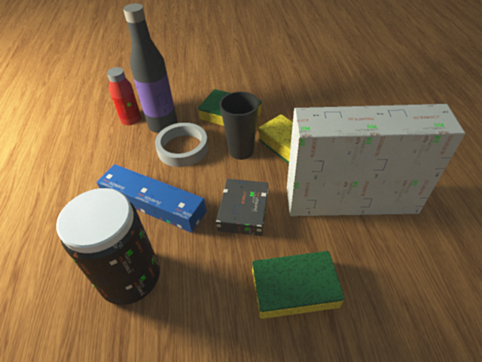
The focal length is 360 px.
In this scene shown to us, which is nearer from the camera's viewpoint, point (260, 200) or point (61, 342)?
point (61, 342)

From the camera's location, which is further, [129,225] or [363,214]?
[363,214]

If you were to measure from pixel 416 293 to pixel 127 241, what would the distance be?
37.8cm

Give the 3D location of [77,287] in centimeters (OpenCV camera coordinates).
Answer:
(-22.8, 14.9, 49.8)

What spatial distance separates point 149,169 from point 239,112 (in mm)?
191

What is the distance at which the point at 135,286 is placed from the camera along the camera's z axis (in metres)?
0.45

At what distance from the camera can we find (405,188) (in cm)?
51.3

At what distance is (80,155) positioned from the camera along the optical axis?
673mm

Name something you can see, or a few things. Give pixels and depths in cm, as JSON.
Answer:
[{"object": "jar", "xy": [109, 245], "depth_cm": 37.9}, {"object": "box", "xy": [243, 207], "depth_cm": 54.4}]

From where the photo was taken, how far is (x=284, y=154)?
633mm

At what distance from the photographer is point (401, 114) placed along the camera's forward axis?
461mm

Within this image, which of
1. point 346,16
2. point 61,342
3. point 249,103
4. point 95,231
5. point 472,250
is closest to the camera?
point 95,231

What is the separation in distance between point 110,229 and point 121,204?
0.113 feet

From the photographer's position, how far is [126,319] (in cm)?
46.6

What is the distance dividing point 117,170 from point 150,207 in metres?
0.10

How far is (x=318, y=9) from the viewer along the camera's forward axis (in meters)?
1.05

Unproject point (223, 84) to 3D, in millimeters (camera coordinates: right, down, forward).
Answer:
(-40, -219, 810)

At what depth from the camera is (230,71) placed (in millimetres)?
846
